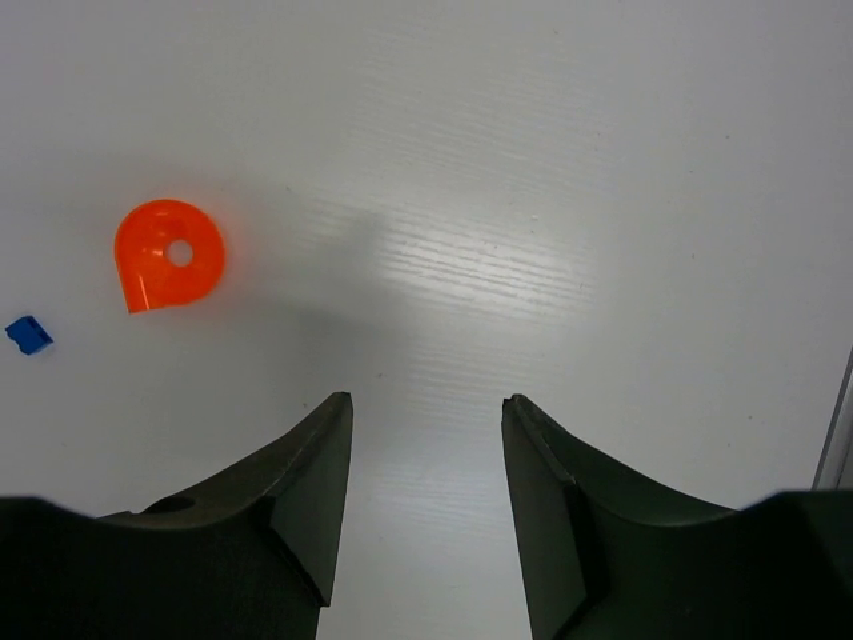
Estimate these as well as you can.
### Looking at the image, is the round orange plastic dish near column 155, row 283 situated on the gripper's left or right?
Left.

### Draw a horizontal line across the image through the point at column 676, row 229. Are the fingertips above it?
No.

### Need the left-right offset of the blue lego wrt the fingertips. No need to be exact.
Left: 0.19 meters.

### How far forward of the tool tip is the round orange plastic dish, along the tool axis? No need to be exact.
0.09 meters.

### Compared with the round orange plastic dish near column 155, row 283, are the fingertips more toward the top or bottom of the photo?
Bottom.

